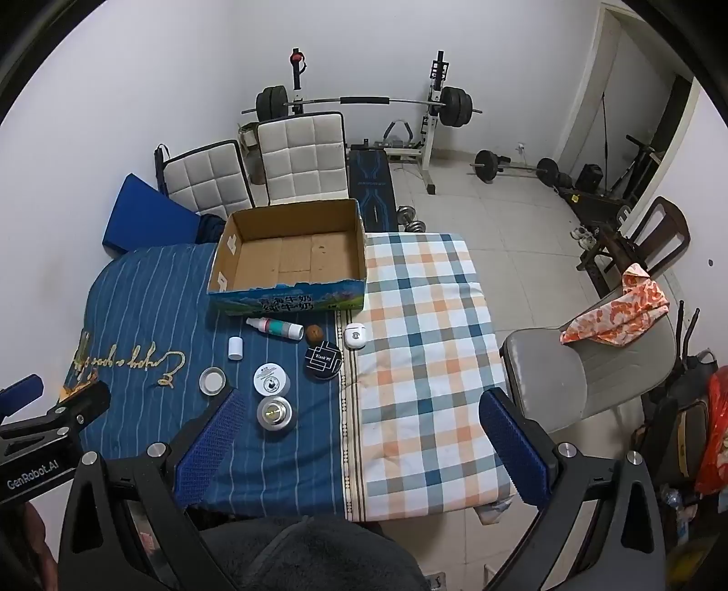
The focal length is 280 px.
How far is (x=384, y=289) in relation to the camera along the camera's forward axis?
0.642 metres

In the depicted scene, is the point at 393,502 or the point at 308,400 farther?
the point at 308,400

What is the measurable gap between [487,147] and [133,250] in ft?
8.993

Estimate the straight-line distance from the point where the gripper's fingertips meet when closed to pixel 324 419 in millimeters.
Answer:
411

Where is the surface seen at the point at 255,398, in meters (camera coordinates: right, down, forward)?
(-0.212, 0.177, 0.510)

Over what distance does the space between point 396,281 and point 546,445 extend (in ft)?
1.948

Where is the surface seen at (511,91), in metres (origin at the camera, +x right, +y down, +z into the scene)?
(1.257, -1.832, 1.566)

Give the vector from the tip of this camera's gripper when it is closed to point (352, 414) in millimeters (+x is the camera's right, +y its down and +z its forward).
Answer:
(-19, 161, 371)

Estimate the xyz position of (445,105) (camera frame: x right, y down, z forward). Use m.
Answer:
(0.565, -1.388, 1.480)

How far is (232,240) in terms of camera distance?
0.645 m

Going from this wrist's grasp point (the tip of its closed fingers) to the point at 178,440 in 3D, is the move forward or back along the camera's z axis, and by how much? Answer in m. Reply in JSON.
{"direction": "back", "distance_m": 0.058}

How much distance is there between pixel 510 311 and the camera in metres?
1.450

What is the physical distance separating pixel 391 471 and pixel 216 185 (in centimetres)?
120.7

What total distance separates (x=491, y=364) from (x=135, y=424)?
81.8cm

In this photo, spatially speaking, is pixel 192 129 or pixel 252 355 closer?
pixel 252 355

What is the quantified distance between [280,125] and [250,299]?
90.0 centimetres

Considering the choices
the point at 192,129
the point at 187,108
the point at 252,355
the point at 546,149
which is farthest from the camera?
the point at 546,149

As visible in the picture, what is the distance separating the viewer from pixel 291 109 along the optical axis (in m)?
1.593

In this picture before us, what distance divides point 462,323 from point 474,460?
0.976 ft

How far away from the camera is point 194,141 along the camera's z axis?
1107 mm

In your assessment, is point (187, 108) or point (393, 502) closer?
point (393, 502)

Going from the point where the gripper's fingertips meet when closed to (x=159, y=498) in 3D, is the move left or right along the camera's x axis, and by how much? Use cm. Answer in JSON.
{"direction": "left", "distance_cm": 5.5}

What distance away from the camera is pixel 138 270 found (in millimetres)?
633

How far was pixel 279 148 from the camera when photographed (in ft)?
3.495

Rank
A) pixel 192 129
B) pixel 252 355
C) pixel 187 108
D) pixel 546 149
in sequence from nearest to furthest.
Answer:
pixel 252 355, pixel 187 108, pixel 192 129, pixel 546 149

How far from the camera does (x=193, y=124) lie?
1.047 meters

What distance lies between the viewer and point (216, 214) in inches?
43.76
